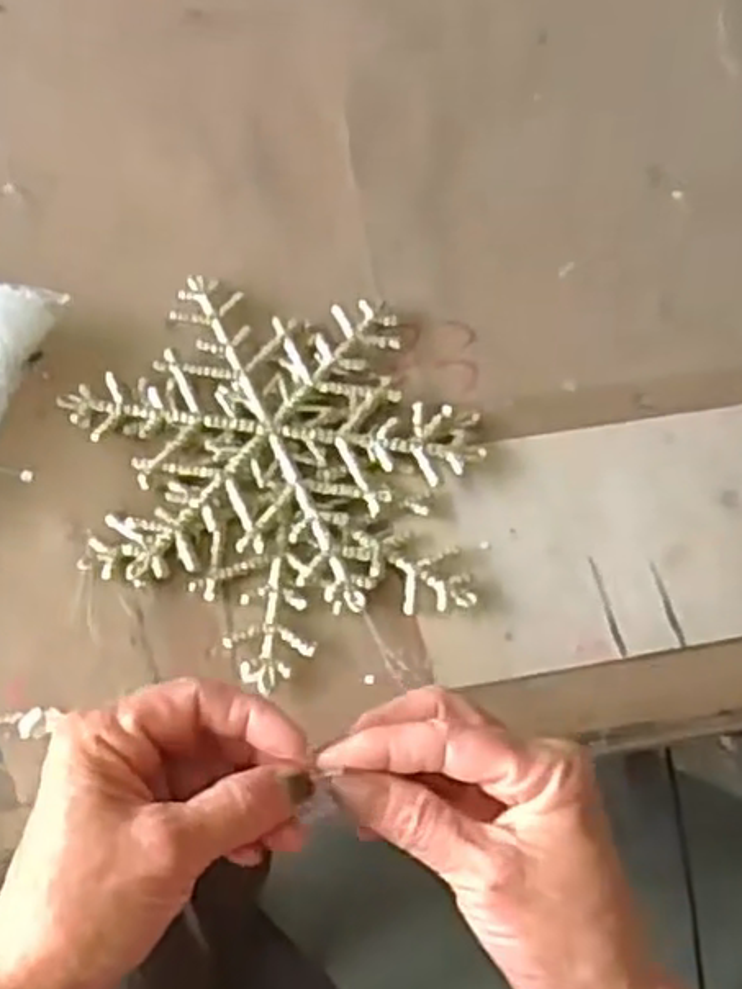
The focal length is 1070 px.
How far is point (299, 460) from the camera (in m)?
0.47
